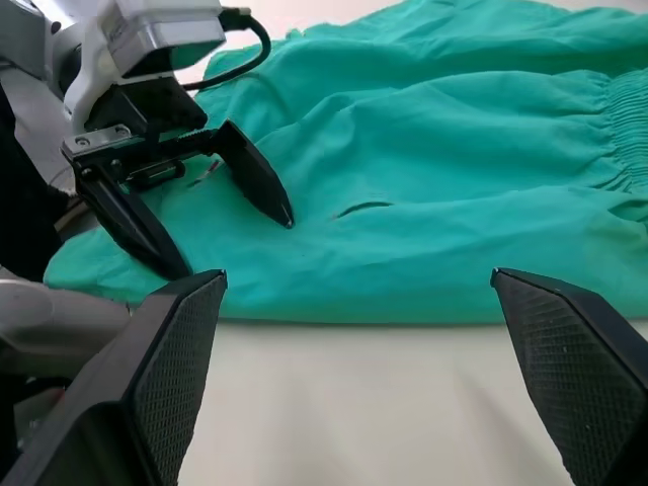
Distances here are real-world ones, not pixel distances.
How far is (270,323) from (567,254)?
0.139 m

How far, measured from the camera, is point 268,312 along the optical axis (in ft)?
0.622

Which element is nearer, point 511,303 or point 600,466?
point 600,466

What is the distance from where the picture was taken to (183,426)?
0.072 m

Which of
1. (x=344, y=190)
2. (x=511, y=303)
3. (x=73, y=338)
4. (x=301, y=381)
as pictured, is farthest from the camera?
(x=73, y=338)

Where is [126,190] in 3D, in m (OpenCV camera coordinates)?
(-0.098, -0.027, 0.200)

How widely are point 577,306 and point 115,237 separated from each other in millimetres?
197

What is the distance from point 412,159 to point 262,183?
96mm

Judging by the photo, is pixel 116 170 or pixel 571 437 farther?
pixel 116 170

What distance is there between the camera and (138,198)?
0.201 m

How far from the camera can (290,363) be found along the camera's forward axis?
0.175 metres

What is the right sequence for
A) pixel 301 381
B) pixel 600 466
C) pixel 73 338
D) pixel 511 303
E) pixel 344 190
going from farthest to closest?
1. pixel 73 338
2. pixel 344 190
3. pixel 301 381
4. pixel 511 303
5. pixel 600 466

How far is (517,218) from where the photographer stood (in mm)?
190

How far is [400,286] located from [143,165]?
0.499 ft

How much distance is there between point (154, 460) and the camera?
0.062 meters

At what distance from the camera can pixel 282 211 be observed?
8.73 inches

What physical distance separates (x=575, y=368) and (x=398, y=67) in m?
0.289

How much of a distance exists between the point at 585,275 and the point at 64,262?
283 mm

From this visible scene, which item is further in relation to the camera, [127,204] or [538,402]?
[127,204]

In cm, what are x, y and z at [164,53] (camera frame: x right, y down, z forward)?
(-7.3, -8.9, 18.4)

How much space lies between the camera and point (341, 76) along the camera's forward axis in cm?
30.5

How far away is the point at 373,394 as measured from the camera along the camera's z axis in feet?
0.549

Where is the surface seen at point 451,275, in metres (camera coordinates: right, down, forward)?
(0.059, 0.015, 0.180)
